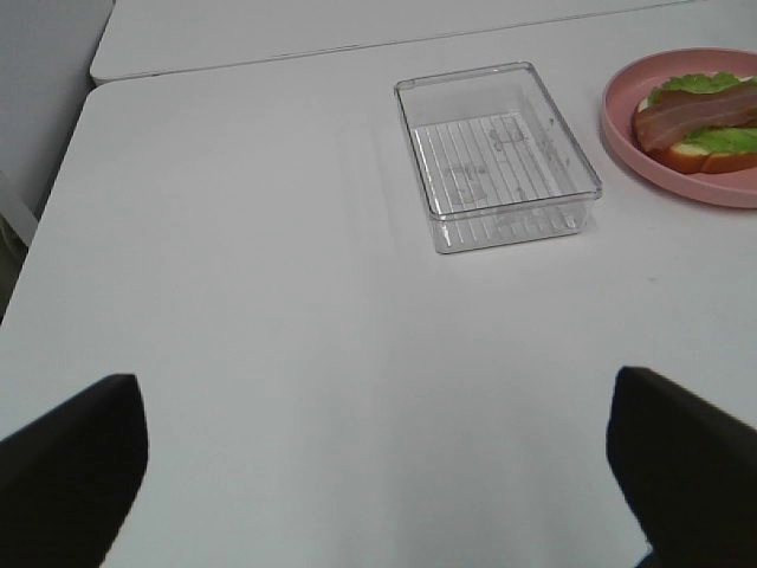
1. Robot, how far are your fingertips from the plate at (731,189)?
17.7 inches
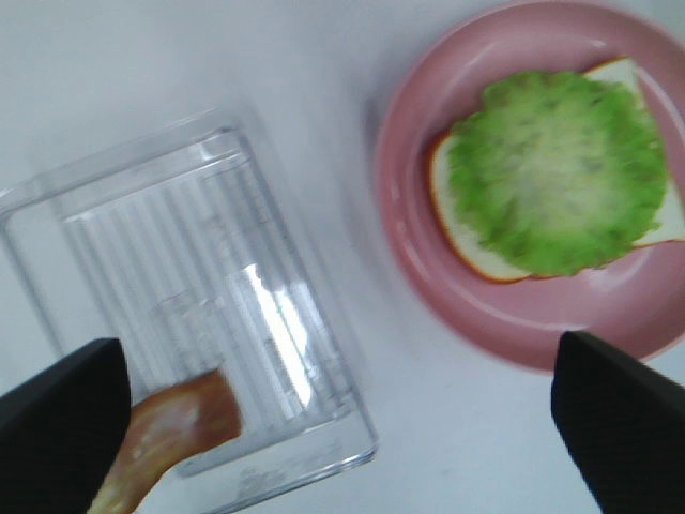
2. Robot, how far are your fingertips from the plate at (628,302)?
10.2 inches
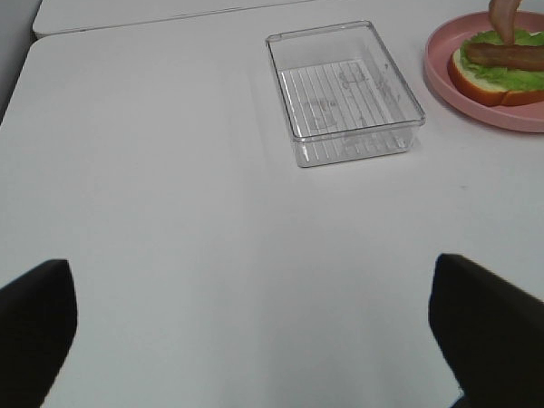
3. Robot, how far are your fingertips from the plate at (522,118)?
17.7 inches
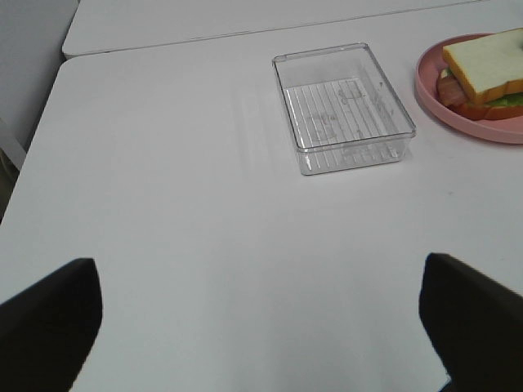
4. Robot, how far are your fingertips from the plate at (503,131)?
17.7 inches
